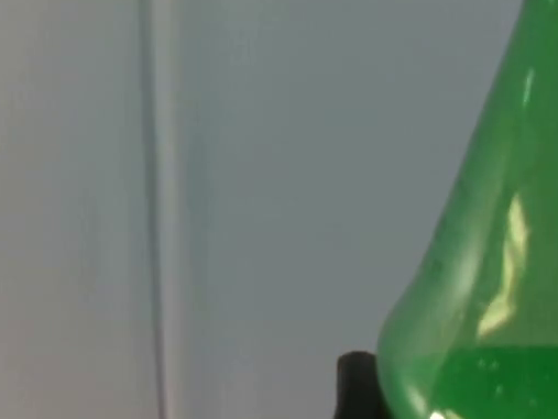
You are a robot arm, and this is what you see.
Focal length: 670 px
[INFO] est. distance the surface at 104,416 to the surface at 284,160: 8.2 in
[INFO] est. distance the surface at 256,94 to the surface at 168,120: 2.2 in
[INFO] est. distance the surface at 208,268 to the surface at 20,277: 5.1 in
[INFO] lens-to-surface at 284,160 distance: 14.8 in
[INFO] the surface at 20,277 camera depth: 17.1 in
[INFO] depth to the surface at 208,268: 15.8 in
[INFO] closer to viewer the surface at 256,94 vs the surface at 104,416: the surface at 256,94
